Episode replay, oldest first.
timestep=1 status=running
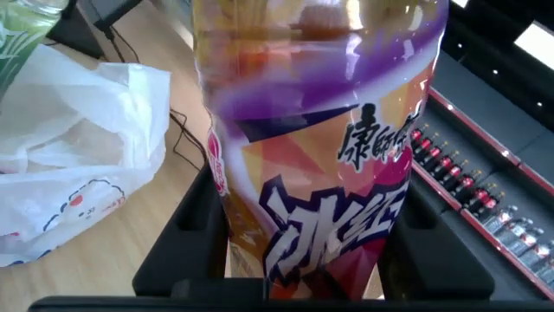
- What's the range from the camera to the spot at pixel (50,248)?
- Somewhere near 0.219 metres.
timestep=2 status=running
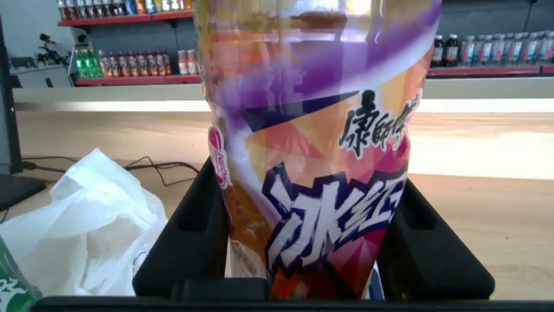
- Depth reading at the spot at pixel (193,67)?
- Roughly 1.929 metres from the viewpoint.
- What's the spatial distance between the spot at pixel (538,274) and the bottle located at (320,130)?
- Around 0.430 metres, point to point.
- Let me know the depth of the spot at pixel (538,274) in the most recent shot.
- The depth is 0.338 metres.
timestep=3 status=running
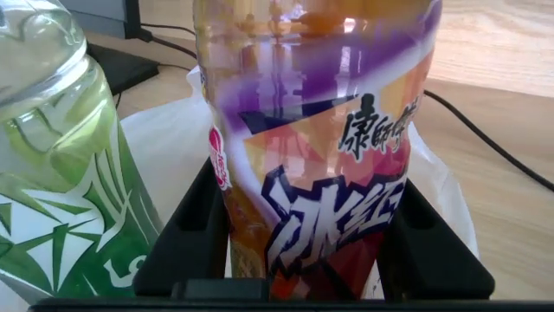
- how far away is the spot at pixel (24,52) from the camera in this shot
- That's 0.063 metres.
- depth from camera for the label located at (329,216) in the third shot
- The depth is 0.072 metres.
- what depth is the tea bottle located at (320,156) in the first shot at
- Close to 0.065 metres.
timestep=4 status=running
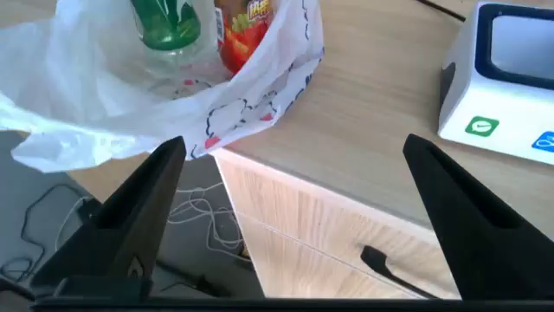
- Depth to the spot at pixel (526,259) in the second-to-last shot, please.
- 0.194 metres or so.
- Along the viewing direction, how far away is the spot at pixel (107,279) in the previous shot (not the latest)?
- Somewhere near 0.106 metres.
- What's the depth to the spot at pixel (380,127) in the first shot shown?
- About 0.064 metres from the camera.
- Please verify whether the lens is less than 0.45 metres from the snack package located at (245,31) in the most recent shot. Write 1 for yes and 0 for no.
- 1
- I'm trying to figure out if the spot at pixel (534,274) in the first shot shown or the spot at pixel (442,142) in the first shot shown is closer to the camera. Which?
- The spot at pixel (534,274) in the first shot shown is closer.
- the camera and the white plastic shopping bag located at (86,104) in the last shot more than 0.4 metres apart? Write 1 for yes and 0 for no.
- 0
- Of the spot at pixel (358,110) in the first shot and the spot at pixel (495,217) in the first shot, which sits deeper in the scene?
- The spot at pixel (495,217) in the first shot, by depth.
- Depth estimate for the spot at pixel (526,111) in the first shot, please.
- Around 1.651 metres.
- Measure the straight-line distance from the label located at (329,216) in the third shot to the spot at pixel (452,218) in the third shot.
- Looks like 0.195 metres.
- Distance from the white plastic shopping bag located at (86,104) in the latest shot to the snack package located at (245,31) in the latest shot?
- The distance is about 0.149 metres.
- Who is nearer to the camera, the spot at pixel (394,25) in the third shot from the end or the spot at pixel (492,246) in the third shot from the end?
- The nearer one is the spot at pixel (394,25) in the third shot from the end.
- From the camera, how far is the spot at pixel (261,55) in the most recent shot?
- Roughly 0.221 metres from the viewpoint.
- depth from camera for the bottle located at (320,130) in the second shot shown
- The camera is 0.064 metres from the bottle located at (320,130) in the second shot shown.
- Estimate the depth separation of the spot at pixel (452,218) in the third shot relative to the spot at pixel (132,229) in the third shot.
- 0.111 metres behind.
